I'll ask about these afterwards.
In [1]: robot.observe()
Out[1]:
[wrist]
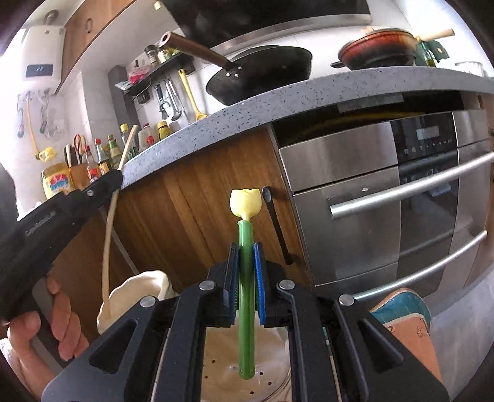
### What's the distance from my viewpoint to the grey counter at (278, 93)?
Approximately 0.226 m.

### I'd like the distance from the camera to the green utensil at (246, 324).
Approximately 0.089 m.

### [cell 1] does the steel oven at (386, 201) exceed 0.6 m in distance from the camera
No.

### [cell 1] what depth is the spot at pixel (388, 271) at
Approximately 0.314 m.

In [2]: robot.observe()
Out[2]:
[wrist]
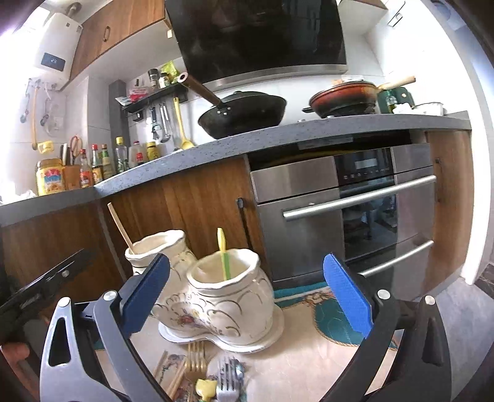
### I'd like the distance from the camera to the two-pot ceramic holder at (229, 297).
Approximately 0.163 m.

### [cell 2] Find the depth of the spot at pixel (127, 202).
Approximately 0.462 m.

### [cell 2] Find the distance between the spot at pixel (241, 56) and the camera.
Approximately 0.763 m.

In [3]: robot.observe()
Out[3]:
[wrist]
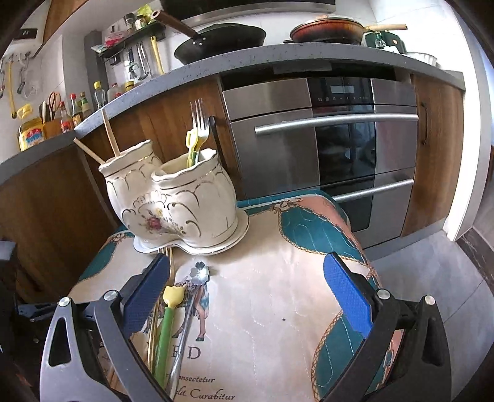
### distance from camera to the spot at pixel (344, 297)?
Approximately 0.078 m.

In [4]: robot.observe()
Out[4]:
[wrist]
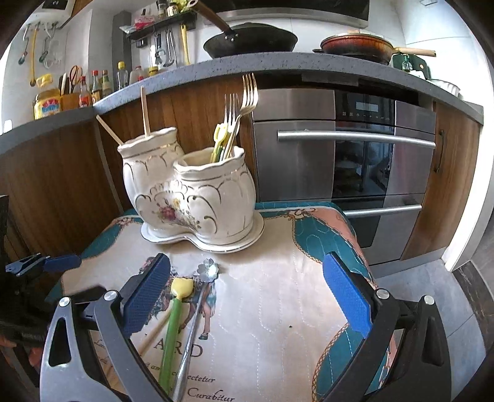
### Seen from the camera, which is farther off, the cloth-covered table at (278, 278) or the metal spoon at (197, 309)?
The cloth-covered table.

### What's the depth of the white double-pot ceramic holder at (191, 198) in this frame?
Approximately 0.185 m.

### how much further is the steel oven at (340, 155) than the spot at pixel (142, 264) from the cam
Approximately 0.204 m.

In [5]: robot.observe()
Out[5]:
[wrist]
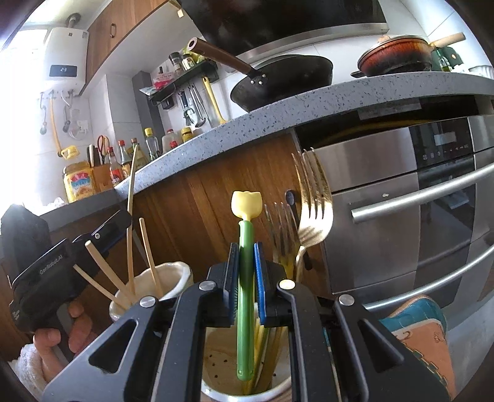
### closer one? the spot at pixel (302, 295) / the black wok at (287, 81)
The spot at pixel (302, 295).

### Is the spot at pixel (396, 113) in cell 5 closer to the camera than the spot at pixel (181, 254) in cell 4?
No.

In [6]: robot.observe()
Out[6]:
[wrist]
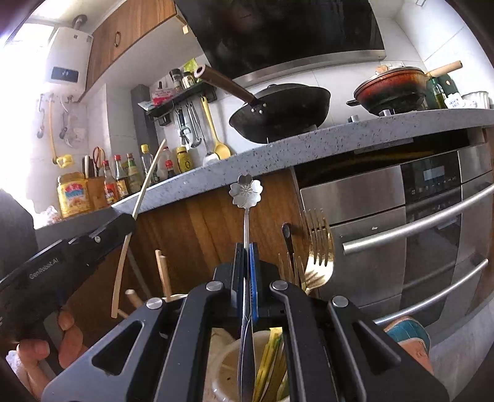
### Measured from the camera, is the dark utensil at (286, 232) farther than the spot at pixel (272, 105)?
No.

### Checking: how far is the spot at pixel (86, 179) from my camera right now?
Approximately 0.664 m.

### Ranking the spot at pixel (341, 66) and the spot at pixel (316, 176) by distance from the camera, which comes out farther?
The spot at pixel (341, 66).

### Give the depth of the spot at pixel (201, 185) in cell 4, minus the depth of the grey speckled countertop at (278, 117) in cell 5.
-0.072 m.

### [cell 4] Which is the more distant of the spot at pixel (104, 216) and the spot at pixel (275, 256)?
The spot at pixel (104, 216).

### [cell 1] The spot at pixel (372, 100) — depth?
Approximately 0.294 m.

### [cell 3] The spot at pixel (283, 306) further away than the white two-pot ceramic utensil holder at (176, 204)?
No.

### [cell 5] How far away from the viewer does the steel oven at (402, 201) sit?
Approximately 0.211 m.

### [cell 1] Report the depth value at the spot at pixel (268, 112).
Approximately 0.239 m.

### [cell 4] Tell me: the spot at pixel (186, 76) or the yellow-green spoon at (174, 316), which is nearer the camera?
The yellow-green spoon at (174, 316).

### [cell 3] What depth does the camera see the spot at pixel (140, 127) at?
Approximately 0.409 m.

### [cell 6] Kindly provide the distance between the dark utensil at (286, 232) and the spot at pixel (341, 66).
Approximately 0.907 m.

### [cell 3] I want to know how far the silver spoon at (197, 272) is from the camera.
Approximately 0.210 m.

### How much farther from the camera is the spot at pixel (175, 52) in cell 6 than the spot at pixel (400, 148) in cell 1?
0.496 m.

